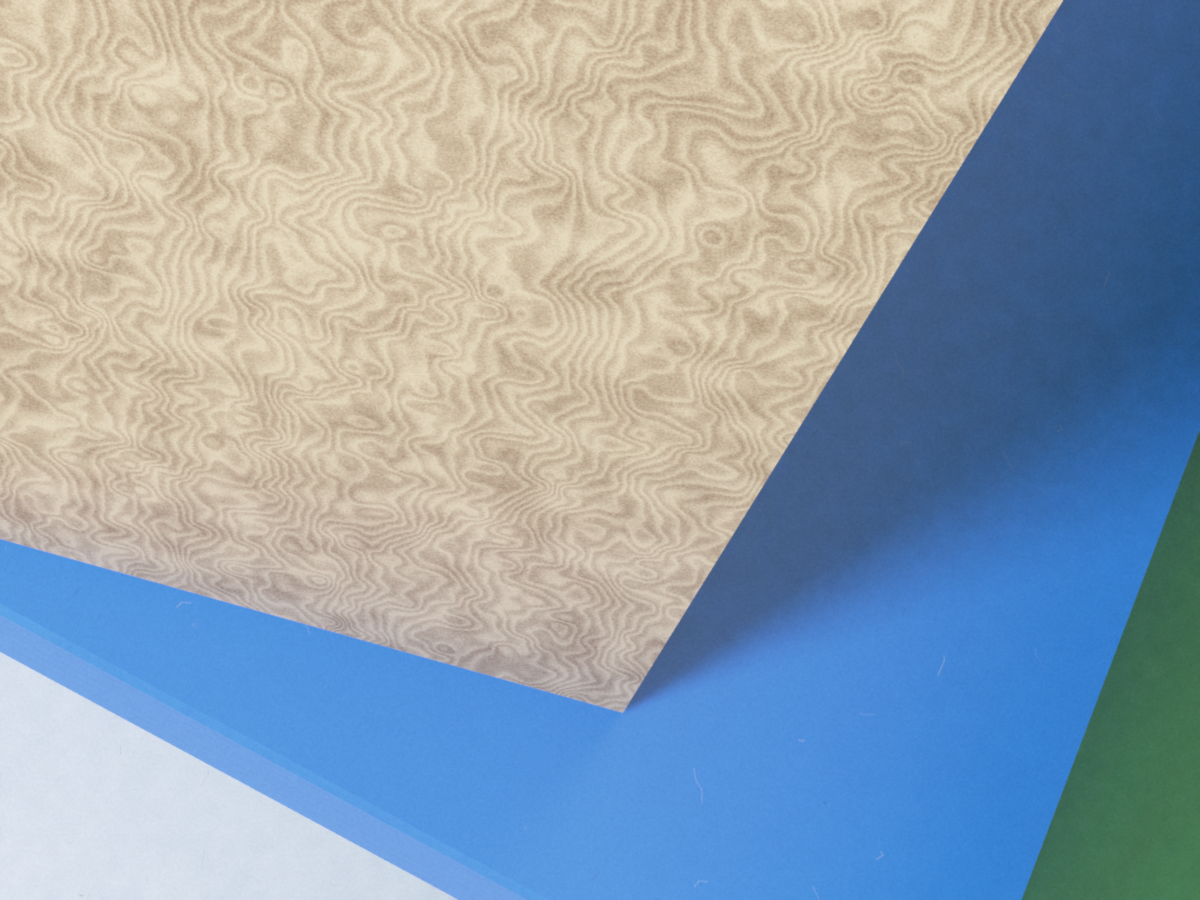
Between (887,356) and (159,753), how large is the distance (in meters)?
0.82

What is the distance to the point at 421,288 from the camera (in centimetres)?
48.8

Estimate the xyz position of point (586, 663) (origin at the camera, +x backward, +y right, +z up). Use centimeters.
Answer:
(-62.3, -0.4, -5.7)

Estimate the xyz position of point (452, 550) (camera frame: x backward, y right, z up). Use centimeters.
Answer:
(-58.4, -3.7, -2.5)

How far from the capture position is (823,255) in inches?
17.79

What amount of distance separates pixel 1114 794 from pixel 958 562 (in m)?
0.11

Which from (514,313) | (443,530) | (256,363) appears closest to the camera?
(514,313)

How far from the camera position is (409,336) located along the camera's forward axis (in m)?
0.51

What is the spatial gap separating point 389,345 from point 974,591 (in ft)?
0.81

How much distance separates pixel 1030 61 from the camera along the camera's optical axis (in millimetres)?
795

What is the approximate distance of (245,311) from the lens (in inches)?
20.03

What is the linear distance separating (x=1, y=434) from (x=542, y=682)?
6.30 inches

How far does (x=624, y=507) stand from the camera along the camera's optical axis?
1.802 feet

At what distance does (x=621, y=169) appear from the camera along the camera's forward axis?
0.44m

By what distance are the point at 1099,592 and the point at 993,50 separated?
334 mm

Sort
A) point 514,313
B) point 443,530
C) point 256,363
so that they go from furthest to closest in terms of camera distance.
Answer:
point 443,530
point 256,363
point 514,313

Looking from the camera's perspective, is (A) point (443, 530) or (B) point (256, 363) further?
(A) point (443, 530)

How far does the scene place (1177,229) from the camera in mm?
774

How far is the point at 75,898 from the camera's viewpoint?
4.508 feet

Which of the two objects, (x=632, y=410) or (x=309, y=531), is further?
(x=309, y=531)

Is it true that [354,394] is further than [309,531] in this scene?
No

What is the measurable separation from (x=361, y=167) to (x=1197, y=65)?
0.44 metres

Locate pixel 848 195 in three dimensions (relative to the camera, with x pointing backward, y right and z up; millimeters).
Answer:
(-435, 46, 47)
